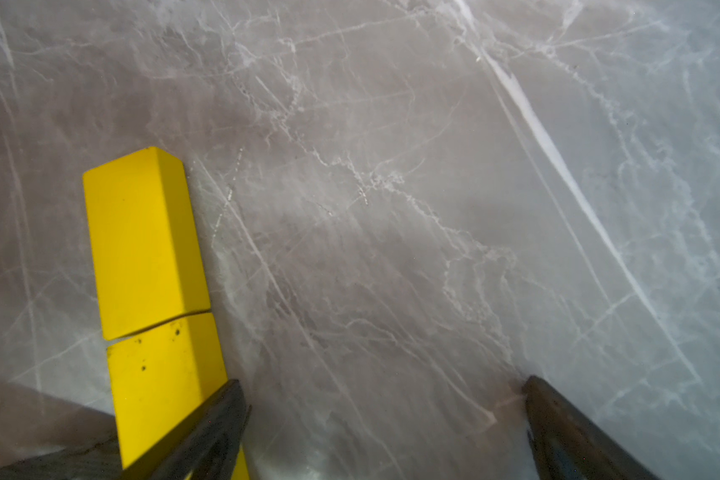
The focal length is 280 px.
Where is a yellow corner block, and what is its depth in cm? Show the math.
Location: (148, 263)
Edges: (124, 156), (157, 323)
Size in the image = sqrt((157 - 124)^2 + (323 - 156)^2) = 170 px
Physical size ≈ 6.1 cm
Depth = focal length * physical size / size in the image = 280 * 6.1 / 170 = 10.0 cm
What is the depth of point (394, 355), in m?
0.105
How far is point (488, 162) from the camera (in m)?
0.114
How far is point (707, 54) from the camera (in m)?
0.115
